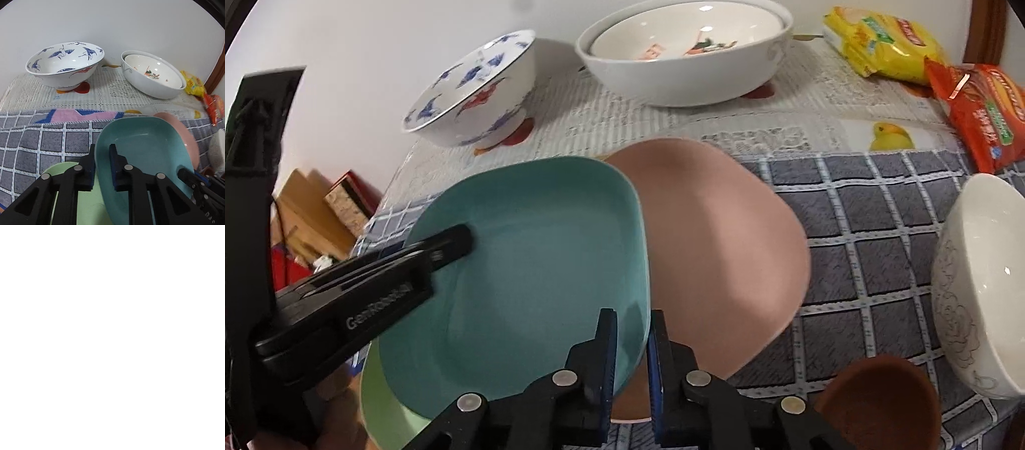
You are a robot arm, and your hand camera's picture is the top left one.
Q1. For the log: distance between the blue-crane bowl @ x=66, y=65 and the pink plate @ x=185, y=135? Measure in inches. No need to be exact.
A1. Around 14 inches.

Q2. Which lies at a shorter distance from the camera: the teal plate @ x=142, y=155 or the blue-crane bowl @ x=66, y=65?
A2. The teal plate.

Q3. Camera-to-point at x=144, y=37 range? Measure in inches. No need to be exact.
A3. Around 11 inches.

